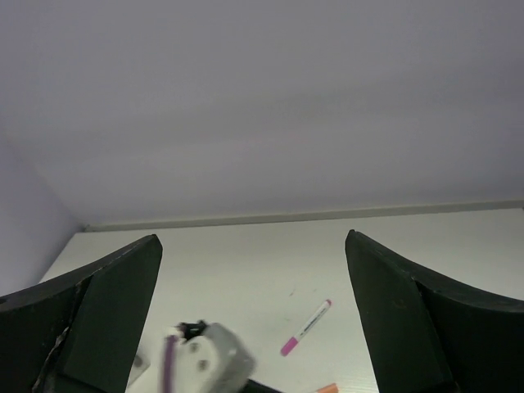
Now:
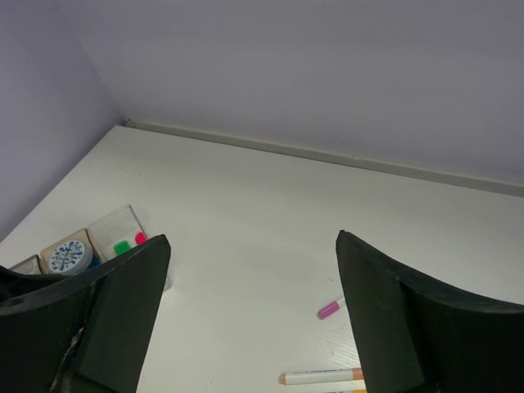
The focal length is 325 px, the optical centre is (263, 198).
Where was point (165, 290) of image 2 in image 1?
[145, 369]
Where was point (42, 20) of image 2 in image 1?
[0, 158]
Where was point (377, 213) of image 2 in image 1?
[313, 254]
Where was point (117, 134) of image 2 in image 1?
[79, 240]
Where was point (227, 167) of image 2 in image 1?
[183, 246]
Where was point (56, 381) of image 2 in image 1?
on the gripper
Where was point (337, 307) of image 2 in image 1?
[296, 341]
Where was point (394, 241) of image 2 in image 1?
[331, 273]
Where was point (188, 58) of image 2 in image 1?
[133, 164]
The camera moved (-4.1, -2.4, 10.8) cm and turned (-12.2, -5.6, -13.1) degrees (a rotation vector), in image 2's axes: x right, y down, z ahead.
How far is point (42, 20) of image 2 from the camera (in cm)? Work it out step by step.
Match in image 1: (0, 158)
Lens distortion: small
Without the rotation = (0, 158) rotated by (12.2, 5.6, 13.1) degrees = (56, 34)
Shift in x = 56 - 42 = 14 px
Pixels from centre = 56 - 263 = -207 px
Depth = (focal length * move right - pixels from centre * move ahead) / shift = (325 * (-4.1) - (-207) * 10.8) / 14 = (-1332.5 - (-2235.6)) / 14 = 903.1 / 14 = 64.5 cm
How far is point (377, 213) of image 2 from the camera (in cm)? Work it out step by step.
Match in image 1: (313, 254)
Lens distortion: small
Without the rotation = (313, 254) rotated by (12.2, 5.6, 13.1) degrees = (339, 199)
Shift in x = 339 - 377 = -38 px
Pixels from centre = 339 - 263 = 76 px
Depth = (focal length * move right - pixels from centre * move ahead) / shift = (325 * (-4.1) - 76 * 10.8) / (-38) = (-1332.5 - 820.8) / (-38) = -2153.3 / (-38) = 56.7 cm
